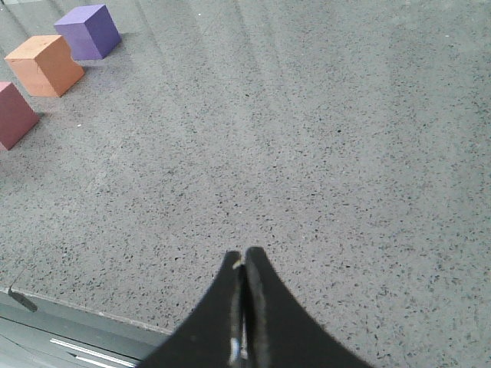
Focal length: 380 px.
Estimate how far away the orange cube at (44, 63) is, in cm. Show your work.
Actual span ≈ 8.8 cm
Edges: (27, 39), (65, 92)
Span in pixels = sqrt((65 - 27)^2 + (92 - 39)^2) = 65 px
Distance = focal length * actual span / span in pixels = 380 * 8.8 / 65 = 51.4 cm
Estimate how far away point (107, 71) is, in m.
0.561
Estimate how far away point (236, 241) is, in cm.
30.1
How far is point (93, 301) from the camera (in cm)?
29.2
